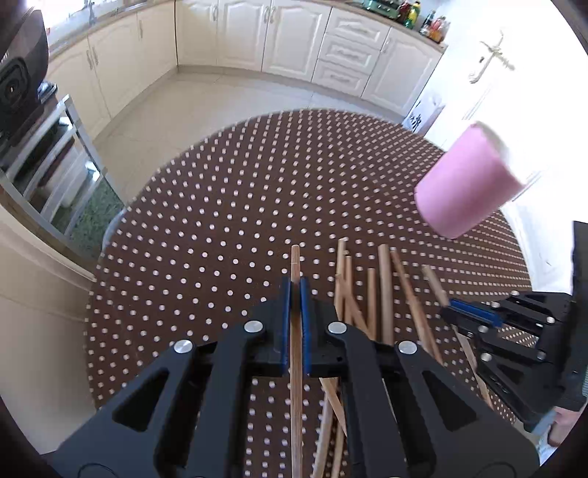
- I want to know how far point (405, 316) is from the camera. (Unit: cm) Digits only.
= 16.1
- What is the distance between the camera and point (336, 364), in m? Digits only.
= 0.064
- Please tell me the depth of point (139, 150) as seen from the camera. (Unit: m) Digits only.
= 0.982
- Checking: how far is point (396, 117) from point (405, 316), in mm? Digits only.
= 1809
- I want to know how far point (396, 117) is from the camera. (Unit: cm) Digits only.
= 153.2
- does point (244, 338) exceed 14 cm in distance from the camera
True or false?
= false
